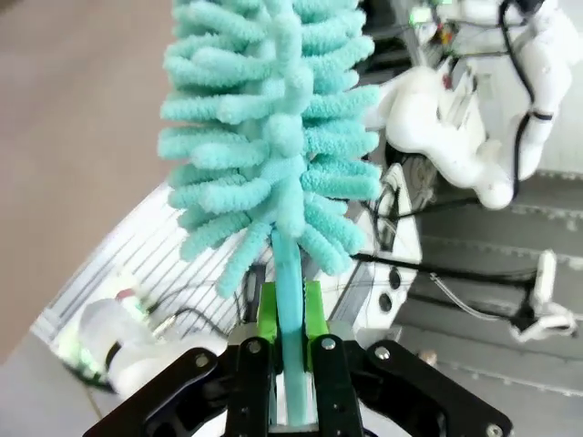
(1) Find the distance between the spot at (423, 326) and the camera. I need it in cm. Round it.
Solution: Around 255 centimetres.
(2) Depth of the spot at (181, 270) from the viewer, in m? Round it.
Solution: The camera is 0.74 metres from the spot at (181, 270).
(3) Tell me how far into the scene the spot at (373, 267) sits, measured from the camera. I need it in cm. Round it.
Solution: It's 116 centimetres away.
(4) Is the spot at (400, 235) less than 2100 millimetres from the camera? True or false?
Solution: true
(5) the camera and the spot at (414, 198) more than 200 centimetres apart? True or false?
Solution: true
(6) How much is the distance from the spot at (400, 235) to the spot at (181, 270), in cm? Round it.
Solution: Just about 88 centimetres.
